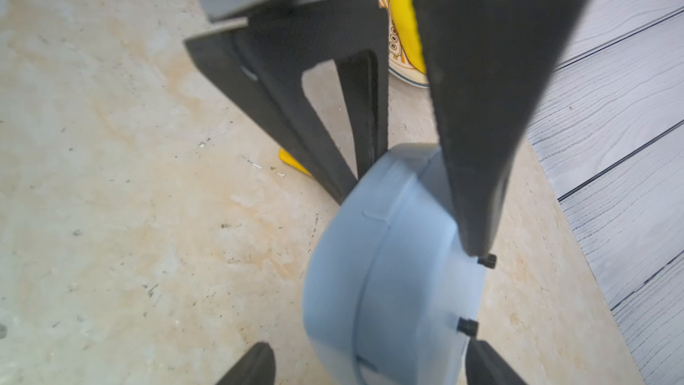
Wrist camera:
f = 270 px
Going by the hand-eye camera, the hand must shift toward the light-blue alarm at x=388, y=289 up.
